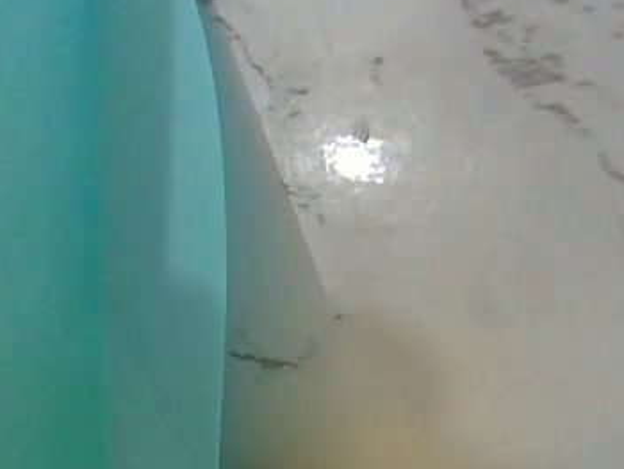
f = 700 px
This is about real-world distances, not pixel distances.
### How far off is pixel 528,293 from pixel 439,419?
I get 1.7cm.

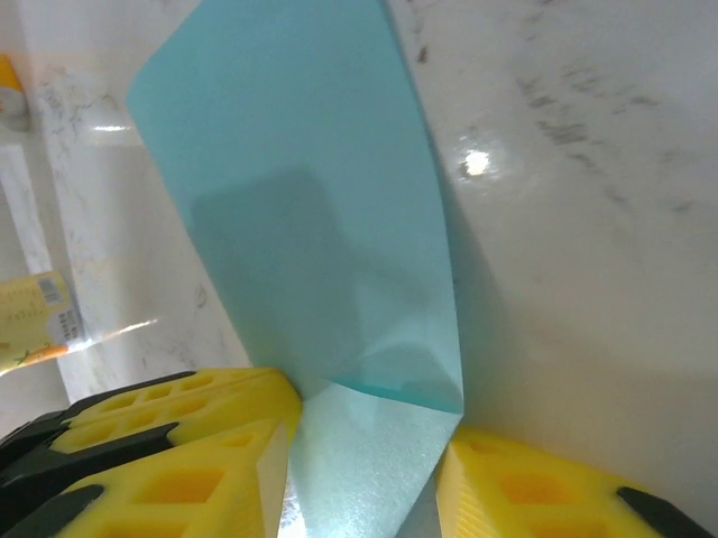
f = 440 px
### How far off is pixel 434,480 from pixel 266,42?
I get 11.2cm.

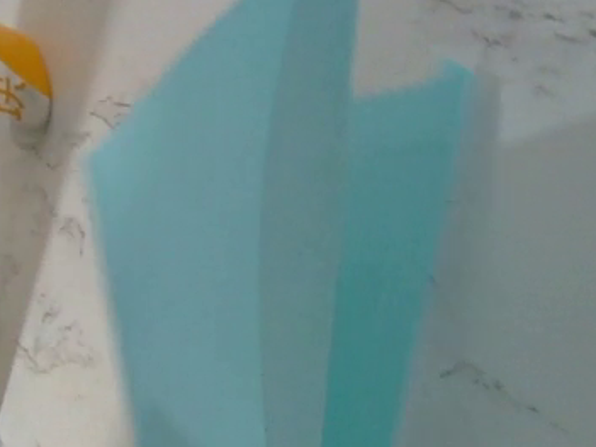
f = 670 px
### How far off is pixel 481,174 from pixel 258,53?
I get 9.0cm.

